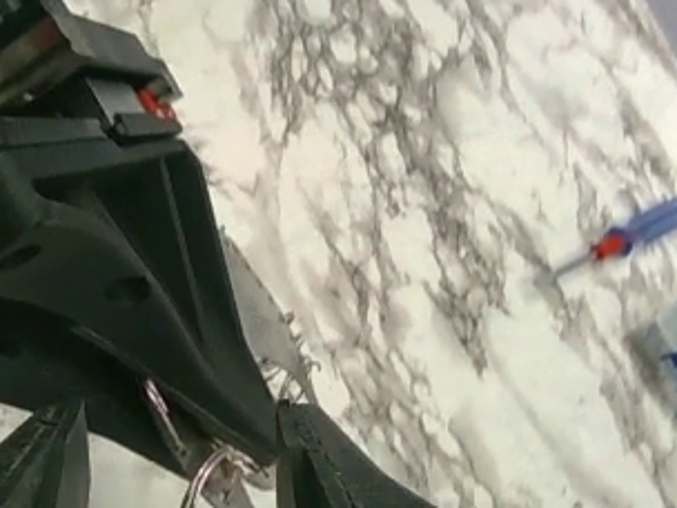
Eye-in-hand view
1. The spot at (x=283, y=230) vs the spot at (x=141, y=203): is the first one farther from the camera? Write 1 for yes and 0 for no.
1
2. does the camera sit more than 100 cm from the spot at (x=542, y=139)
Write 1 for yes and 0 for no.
0
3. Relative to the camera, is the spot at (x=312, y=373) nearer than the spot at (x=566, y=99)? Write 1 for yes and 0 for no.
1
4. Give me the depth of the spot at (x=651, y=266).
71.5 cm
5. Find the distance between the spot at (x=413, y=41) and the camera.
70.0 cm
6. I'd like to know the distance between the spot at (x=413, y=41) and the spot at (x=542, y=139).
12.8 cm
